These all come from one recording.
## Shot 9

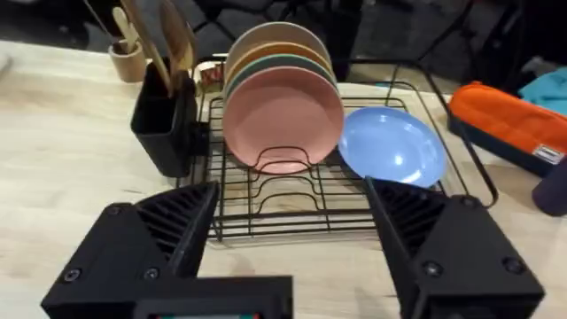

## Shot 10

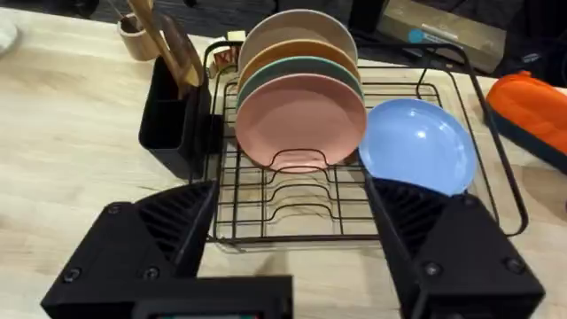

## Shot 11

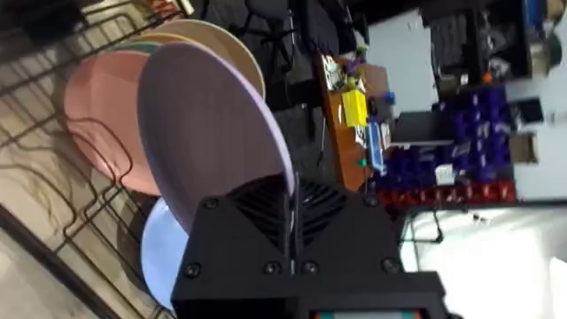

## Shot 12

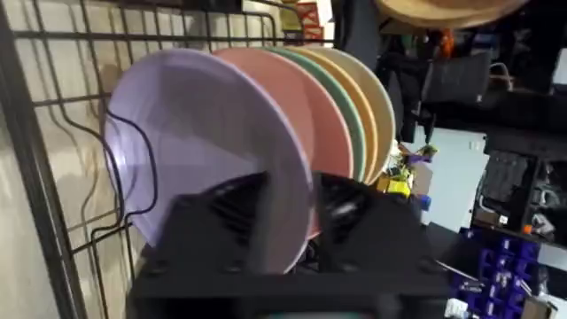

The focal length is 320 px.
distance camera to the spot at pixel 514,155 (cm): 385.4
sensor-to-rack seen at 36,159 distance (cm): 21.5
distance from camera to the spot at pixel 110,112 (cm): 23.2
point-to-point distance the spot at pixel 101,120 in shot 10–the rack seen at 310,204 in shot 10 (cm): 36.7
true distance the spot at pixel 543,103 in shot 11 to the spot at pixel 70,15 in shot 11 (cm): 394.5
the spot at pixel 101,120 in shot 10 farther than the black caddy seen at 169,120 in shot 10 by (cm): 9.5
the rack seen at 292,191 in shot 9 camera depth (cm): 50.2
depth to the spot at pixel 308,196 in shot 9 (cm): 49.8
